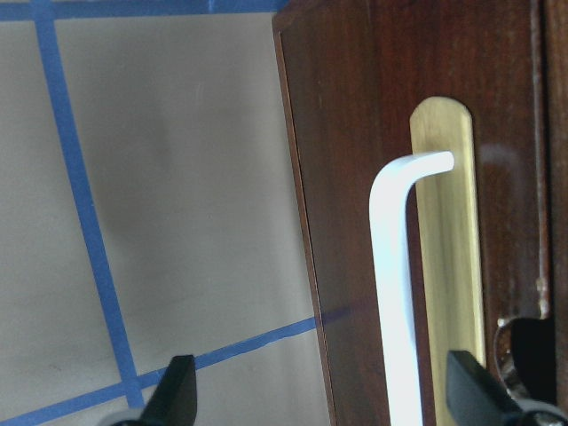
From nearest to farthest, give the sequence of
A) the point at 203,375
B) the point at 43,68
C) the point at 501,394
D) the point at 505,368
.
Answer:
the point at 501,394 → the point at 505,368 → the point at 43,68 → the point at 203,375

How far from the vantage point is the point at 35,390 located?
0.257 meters

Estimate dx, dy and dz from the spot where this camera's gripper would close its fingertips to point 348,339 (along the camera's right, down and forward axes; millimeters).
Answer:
(30, 27, 119)

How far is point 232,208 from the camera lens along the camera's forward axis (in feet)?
0.963

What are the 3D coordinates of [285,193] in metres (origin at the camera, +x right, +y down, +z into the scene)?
(-0.001, -0.016, 0.308)

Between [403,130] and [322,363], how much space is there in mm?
218

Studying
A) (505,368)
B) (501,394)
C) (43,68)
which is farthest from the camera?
(43,68)

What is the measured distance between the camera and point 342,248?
26.0 cm

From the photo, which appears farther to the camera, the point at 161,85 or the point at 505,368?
the point at 161,85

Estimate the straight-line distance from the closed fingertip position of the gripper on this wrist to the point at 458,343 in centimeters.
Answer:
6.0

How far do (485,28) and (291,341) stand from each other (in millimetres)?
257

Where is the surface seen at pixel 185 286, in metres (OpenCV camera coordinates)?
(-0.070, 0.050, 0.287)

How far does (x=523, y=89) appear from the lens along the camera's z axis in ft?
0.419

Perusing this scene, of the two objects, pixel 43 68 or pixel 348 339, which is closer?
pixel 43 68

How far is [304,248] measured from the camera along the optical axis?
0.315 metres

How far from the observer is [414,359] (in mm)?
161

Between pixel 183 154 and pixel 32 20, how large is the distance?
0.112m

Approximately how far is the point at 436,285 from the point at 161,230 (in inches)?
7.07

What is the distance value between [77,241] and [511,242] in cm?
23.8

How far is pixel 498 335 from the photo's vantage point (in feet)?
0.508

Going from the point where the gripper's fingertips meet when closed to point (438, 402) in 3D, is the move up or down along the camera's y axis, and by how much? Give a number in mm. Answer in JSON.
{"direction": "down", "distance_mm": 29}

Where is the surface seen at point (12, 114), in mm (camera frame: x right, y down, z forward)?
(-157, -57, 235)

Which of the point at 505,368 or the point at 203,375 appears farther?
the point at 203,375

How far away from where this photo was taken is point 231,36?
0.916 ft

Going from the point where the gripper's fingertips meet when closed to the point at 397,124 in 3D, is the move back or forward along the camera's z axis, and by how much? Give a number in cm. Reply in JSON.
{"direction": "forward", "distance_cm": 2.4}

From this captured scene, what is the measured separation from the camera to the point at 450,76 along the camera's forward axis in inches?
5.98

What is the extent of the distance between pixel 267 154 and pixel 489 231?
0.180 meters
